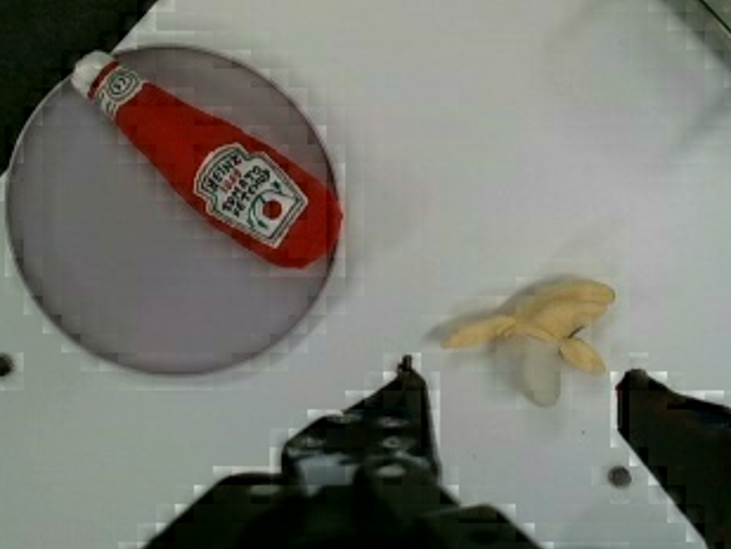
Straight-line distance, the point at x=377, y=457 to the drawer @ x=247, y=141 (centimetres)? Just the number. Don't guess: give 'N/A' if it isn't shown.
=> N/A
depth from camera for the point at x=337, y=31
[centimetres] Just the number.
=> 56.5
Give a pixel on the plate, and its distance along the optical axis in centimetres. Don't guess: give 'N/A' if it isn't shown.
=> x=110, y=301, 55.5 cm
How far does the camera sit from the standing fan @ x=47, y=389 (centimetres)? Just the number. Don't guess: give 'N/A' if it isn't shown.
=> N/A
